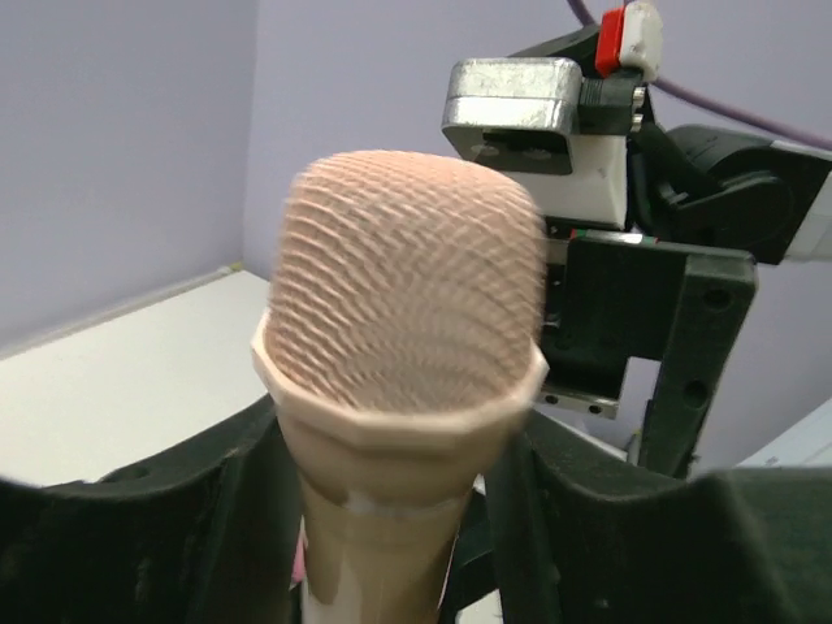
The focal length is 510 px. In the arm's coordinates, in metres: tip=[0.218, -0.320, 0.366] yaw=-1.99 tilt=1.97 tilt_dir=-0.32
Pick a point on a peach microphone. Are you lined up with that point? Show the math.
Peach microphone: at (406, 325)
Spot straight below the gripper: below the picture
Error right in the picture: about -0.007 m
Error up in the picture: about -0.057 m (measured in the arm's xy plane; from this camera angle, the point appears above the landing spot)
Picture right, in the arm's axes = (cos(yaw), sin(yaw)) = (cos(-1.99), sin(-1.99)) = (-0.407, -0.913)
Picture up, in the arm's axes = (-sin(yaw), cos(yaw)) = (0.913, -0.407)
Move = error right * picture right + error up * picture up = -0.007 * (-0.407, -0.913) + (-0.057) * (0.913, -0.407) = (-0.049, 0.030) m
Target = tip + move = (0.218, -0.320) + (-0.049, 0.030) = (0.169, -0.290) m
Distance to move = sqrt((-0.049)^2 + 0.030^2) = 0.057 m
Lined up (within 0.02 m)? 0.057 >= 0.02, so no
